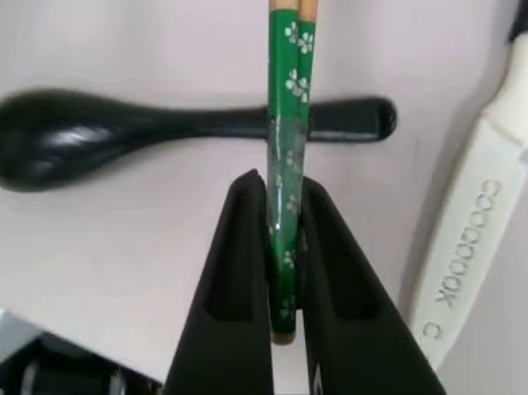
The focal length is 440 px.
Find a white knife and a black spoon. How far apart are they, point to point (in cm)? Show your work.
White knife: at (486, 184), depth ≈ 18.6 cm
Black spoon: at (54, 132), depth ≈ 15.9 cm
Gap in the image plane ≈ 17.3 cm
Depth gap = 18.6 - 15.9 = 2.7 cm
Straight-line distance = √(gap in the image plane² + depth gap²) = √(17.3² + 2.7²) = 17.5 cm
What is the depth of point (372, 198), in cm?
19.1
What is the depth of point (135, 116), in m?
0.16
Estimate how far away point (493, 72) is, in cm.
19.6
